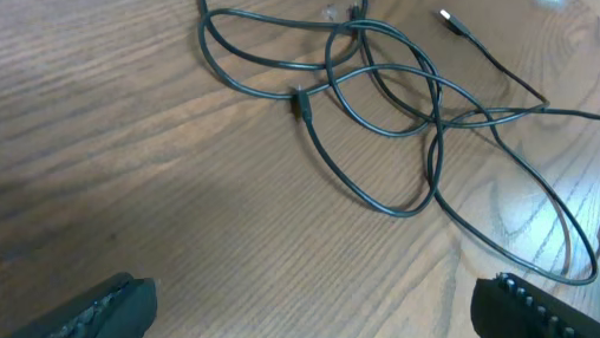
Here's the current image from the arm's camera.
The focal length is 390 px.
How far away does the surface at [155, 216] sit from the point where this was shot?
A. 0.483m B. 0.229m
B
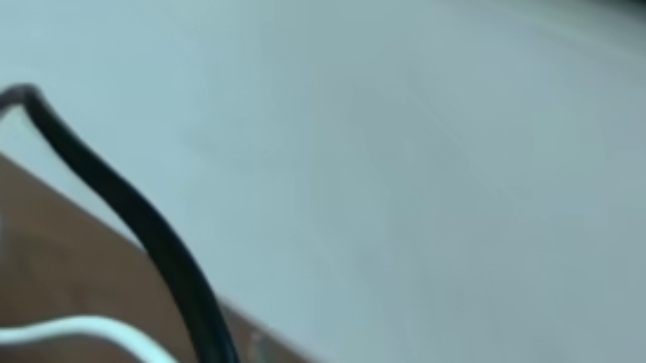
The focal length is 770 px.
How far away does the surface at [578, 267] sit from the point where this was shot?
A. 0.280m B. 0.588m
B
